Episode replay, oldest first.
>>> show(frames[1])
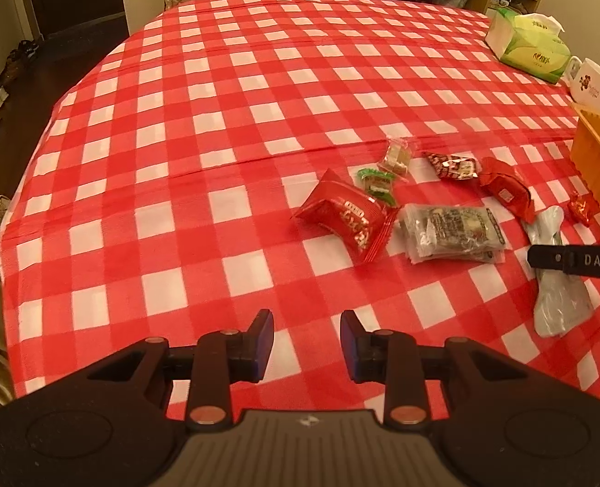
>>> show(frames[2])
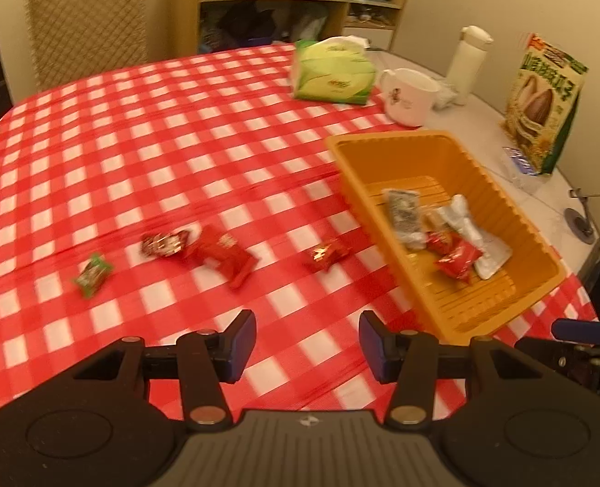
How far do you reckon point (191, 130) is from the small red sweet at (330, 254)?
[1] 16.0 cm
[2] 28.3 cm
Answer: [2]
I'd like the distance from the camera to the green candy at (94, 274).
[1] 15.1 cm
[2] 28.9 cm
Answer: [2]
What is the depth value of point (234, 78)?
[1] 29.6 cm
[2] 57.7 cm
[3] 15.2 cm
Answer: [2]
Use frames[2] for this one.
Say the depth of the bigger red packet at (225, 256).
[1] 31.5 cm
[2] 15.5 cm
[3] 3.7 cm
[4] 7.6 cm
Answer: [1]
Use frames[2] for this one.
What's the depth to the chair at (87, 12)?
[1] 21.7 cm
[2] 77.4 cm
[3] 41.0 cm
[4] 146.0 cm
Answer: [2]
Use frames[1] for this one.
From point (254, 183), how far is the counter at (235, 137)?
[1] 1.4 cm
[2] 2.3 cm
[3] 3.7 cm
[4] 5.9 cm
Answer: [4]
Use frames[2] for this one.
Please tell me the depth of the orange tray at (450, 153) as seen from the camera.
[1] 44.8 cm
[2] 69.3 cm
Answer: [1]
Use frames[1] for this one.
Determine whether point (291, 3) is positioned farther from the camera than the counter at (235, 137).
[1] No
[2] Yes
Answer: [2]
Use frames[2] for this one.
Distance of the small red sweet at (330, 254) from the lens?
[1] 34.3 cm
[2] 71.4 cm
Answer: [1]
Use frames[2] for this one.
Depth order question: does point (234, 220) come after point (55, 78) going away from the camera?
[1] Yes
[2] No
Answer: [2]
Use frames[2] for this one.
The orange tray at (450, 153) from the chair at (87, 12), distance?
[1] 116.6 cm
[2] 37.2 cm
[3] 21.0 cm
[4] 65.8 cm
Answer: [1]
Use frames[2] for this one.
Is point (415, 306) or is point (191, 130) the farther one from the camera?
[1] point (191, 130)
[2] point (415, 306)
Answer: [1]
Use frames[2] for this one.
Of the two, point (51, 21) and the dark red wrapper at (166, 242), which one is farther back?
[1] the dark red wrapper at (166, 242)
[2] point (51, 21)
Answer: [2]
